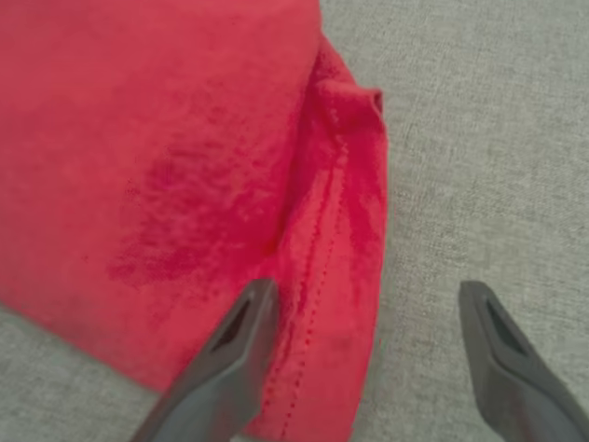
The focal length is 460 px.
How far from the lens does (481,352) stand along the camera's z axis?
0.082 m

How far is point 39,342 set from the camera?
0.120 m

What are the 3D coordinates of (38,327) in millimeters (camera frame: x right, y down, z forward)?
(-65, 28, 122)

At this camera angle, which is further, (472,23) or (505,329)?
(472,23)

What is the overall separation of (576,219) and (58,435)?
14.7cm

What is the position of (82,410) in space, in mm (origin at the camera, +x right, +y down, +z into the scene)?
(-49, 44, 108)

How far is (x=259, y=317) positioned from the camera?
92 mm

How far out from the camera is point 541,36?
191 mm

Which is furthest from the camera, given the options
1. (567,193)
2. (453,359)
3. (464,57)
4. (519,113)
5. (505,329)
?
(464,57)

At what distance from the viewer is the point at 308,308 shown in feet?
0.329

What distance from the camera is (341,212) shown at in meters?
0.108

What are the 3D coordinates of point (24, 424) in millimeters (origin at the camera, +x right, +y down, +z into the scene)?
(-62, 47, 108)

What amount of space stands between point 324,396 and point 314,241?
0.034 metres

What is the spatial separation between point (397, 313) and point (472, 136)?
73 mm

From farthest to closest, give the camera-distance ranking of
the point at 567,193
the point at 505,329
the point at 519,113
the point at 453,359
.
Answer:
the point at 519,113
the point at 567,193
the point at 453,359
the point at 505,329

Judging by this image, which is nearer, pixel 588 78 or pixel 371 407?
pixel 371 407

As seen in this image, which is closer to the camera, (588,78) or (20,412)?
(20,412)

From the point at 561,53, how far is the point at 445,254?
11.9 centimetres

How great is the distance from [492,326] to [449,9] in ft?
0.564

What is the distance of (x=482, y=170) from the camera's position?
0.464 ft

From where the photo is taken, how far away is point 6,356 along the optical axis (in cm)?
11.8

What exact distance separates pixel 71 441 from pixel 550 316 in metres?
0.118

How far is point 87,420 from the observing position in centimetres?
10.7
